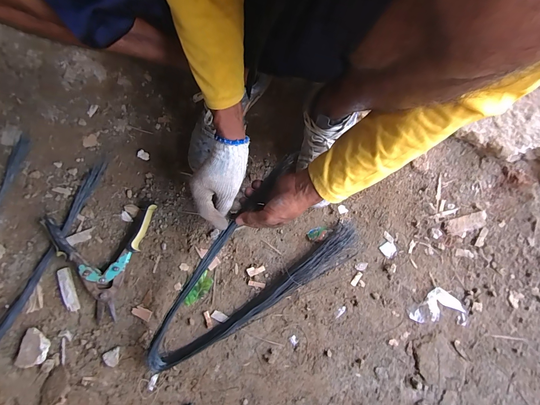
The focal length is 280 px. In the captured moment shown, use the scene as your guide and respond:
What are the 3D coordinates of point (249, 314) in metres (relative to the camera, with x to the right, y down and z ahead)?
(-0.039, 0.213, 0.522)

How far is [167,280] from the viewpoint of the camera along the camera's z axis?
21.73 inches

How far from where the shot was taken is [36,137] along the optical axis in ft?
1.981

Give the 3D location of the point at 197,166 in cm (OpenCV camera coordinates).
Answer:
(-14.9, -7.4, 57.1)

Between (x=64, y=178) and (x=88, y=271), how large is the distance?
0.219 metres

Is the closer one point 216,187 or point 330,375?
point 216,187

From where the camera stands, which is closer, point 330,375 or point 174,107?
point 330,375

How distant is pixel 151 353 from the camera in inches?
19.30

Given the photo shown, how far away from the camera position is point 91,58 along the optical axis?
0.598 m

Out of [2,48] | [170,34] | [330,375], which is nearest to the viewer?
[170,34]

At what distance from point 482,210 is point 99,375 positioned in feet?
2.746

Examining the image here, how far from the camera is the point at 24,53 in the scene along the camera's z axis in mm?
584

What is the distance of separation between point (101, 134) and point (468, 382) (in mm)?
898

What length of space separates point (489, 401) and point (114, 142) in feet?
2.985

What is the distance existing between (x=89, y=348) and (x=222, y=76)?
55.5cm

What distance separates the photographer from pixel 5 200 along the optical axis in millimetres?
573

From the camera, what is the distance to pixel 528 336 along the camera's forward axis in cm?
54.2

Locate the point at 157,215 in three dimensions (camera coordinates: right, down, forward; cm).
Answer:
(-23.8, 2.8, 58.1)

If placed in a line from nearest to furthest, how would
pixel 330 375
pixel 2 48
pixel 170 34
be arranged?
pixel 170 34, pixel 330 375, pixel 2 48

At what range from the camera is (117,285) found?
1.775ft

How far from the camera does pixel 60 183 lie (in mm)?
595

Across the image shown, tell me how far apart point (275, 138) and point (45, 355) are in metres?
0.616
